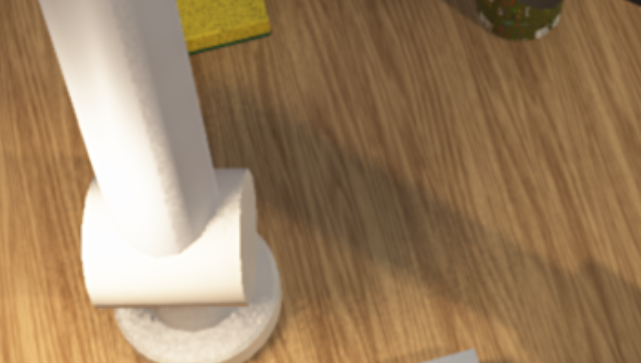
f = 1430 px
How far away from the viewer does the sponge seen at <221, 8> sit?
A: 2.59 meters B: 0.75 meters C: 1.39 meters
C
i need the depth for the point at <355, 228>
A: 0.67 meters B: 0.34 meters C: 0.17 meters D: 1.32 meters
D
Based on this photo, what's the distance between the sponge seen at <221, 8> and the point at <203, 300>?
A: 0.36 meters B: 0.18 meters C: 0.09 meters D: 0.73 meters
A
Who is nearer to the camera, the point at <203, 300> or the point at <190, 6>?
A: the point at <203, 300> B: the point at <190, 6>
A
